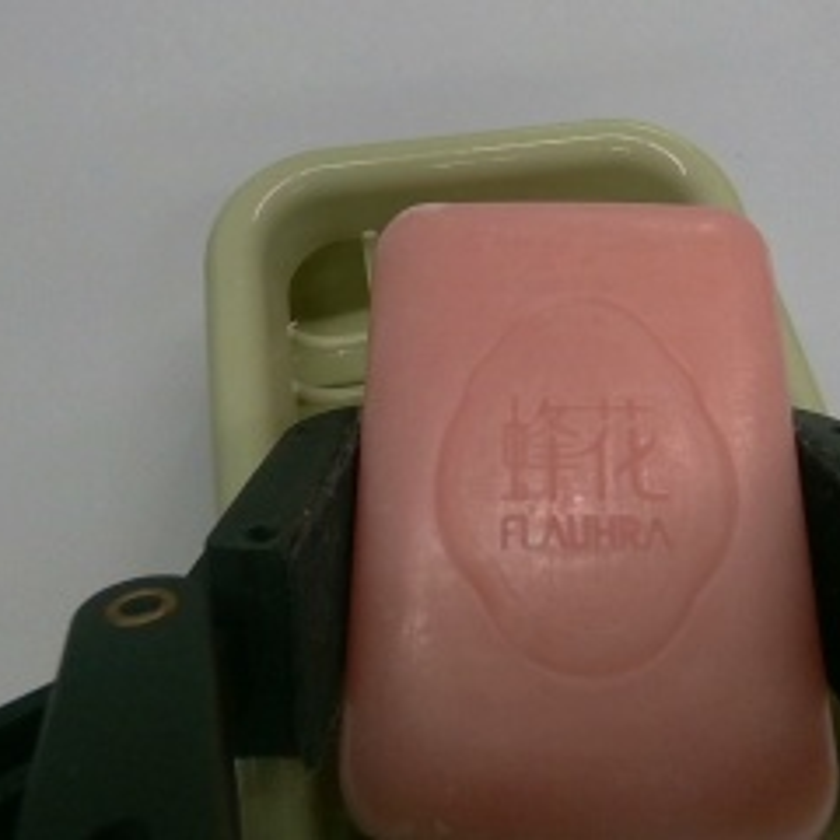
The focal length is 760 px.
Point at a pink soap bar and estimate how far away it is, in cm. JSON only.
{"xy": [586, 687], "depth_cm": 6.9}
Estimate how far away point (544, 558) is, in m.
0.07
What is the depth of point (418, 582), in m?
0.07
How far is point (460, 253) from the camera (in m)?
0.08
